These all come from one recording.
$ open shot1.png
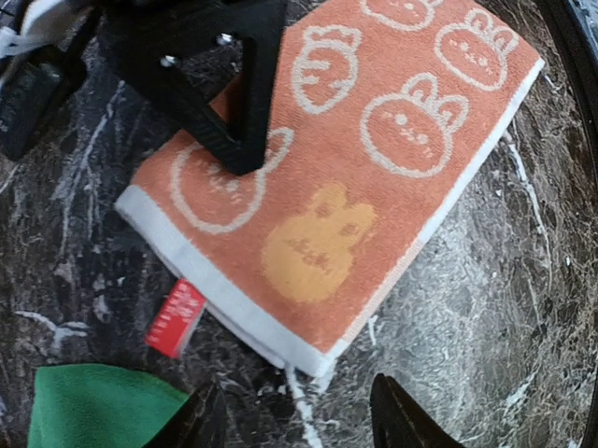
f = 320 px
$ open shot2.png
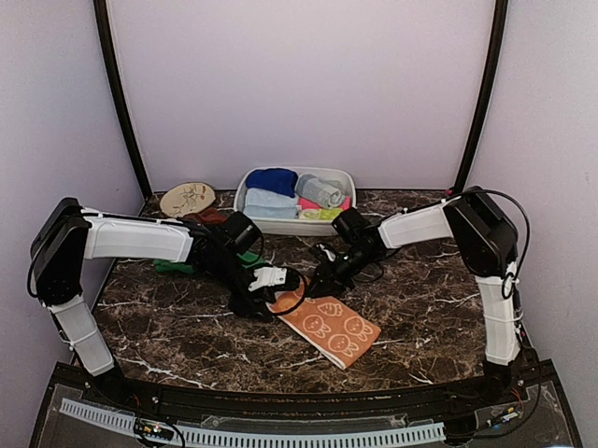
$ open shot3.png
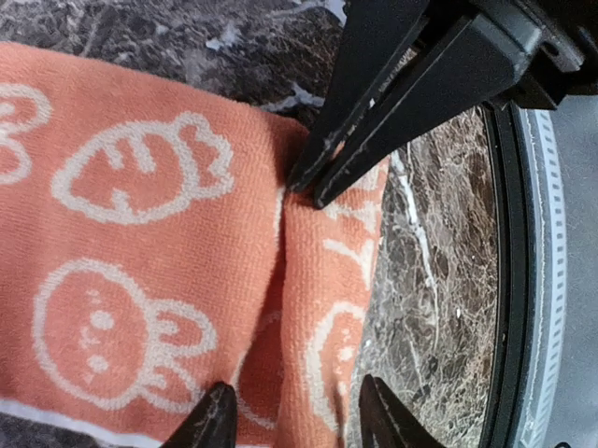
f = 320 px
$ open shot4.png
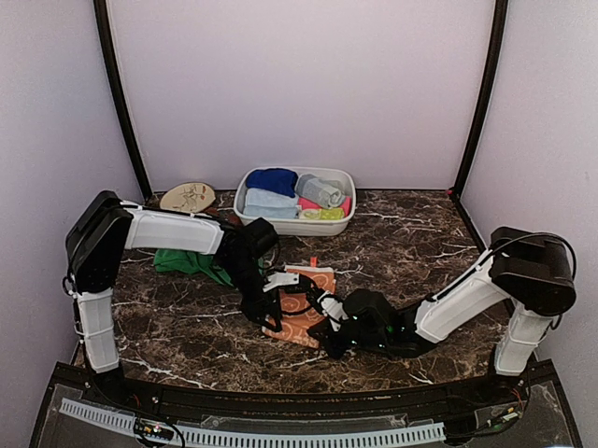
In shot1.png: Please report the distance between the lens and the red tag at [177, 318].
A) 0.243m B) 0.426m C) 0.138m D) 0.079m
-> C) 0.138m
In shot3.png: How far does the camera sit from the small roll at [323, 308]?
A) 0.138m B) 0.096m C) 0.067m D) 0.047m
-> B) 0.096m
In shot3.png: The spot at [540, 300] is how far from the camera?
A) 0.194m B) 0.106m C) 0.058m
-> A) 0.194m
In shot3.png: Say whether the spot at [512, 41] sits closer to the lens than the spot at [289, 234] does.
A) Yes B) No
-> A) Yes
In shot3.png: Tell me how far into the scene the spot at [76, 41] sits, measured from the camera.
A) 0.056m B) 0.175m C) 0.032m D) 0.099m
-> D) 0.099m
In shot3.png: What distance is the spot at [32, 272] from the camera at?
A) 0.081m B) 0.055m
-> A) 0.081m
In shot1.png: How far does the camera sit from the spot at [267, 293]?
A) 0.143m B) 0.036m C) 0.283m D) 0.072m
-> A) 0.143m
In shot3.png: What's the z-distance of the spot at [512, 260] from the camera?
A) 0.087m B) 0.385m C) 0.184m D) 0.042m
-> C) 0.184m
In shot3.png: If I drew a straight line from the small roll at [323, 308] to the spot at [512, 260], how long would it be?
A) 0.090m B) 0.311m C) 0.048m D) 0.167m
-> D) 0.167m
